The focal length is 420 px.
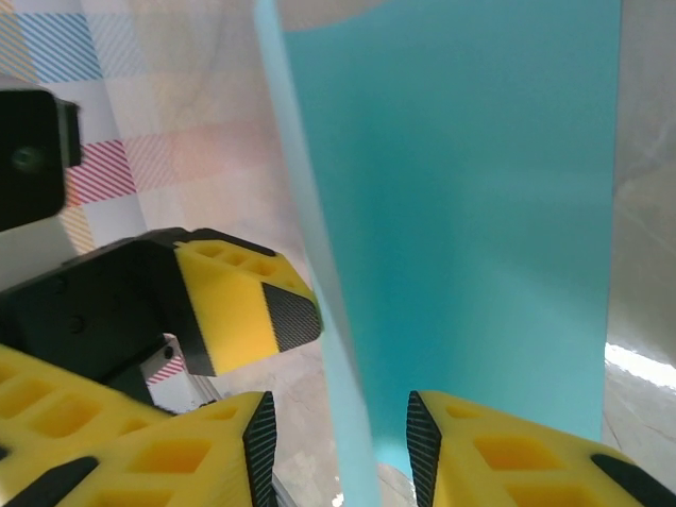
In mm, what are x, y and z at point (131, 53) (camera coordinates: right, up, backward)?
(-197, 190, -393)

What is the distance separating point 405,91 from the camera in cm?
12.3

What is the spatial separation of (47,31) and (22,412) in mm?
687

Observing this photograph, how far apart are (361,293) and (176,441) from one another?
0.12 meters

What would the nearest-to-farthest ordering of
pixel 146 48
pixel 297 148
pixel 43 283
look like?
pixel 43 283 < pixel 297 148 < pixel 146 48

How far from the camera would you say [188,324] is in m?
0.17

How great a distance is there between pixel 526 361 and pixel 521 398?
0.043 ft

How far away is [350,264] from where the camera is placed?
0.585ft

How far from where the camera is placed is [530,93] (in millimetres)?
93

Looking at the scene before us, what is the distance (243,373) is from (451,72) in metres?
0.35

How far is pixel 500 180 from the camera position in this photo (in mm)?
106

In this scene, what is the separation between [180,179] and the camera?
38.1 centimetres

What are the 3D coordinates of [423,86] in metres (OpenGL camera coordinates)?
(0.024, 0.047, -0.117)

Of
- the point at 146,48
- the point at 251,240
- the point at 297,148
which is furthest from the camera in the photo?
the point at 146,48

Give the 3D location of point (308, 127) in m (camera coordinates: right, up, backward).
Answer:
(-0.012, 0.052, -0.173)

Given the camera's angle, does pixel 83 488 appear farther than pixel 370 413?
No

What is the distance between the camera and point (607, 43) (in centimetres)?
7.8

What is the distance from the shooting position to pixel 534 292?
0.352 ft

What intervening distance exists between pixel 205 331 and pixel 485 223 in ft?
0.38

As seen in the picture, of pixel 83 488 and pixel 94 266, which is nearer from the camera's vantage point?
pixel 83 488

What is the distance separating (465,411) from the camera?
0.253 ft

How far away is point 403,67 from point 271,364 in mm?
248

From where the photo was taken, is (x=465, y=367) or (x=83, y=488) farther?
(x=465, y=367)
